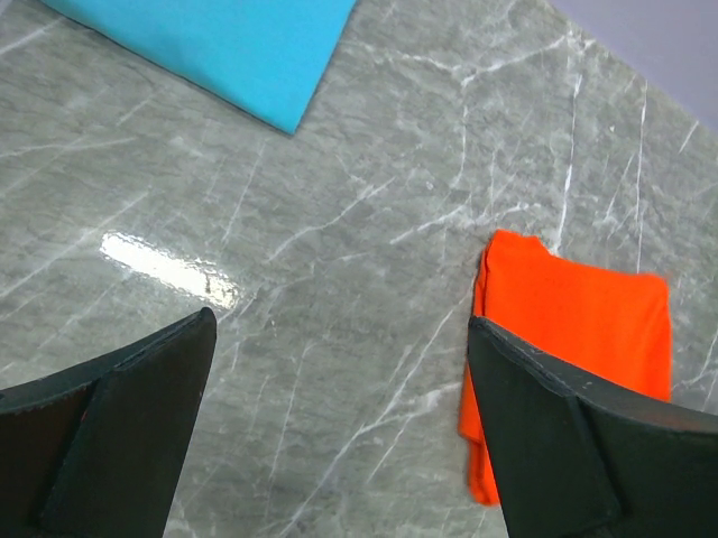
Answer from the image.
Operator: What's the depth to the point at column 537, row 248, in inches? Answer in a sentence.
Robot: Measured from the camera, the point at column 537, row 248 is 15.7 inches away.
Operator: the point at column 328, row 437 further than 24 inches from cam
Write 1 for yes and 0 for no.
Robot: 0
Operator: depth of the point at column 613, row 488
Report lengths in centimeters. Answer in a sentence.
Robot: The point at column 613, row 488 sits 6.5 centimeters from the camera.
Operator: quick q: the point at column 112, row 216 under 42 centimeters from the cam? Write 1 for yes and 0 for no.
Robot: 1
